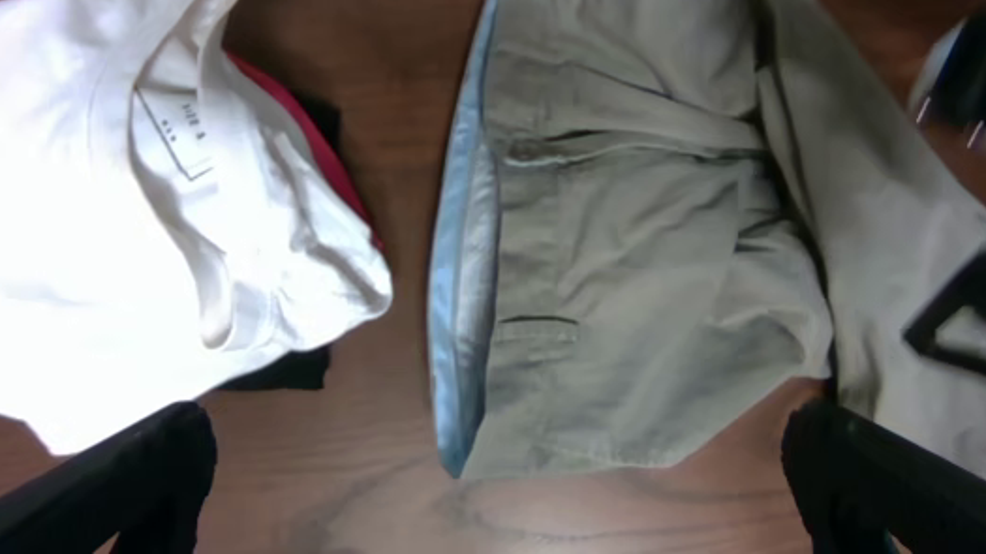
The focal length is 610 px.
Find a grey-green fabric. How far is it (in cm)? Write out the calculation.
Location: (705, 141)
Edges: (498, 175), (969, 195)
Size in pixels = √((969 − 498)² + (195 − 175)²) = 471 px
Physical size ≈ 31.2 cm
Distance = focal length × physical size ÷ size in pixels = 610 × 31.2 ÷ 471 = 40.4 cm
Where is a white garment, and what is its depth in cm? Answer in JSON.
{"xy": [136, 252], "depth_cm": 26.3}
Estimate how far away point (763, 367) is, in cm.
41.2
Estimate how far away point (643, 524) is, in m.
0.39
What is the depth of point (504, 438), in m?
0.39
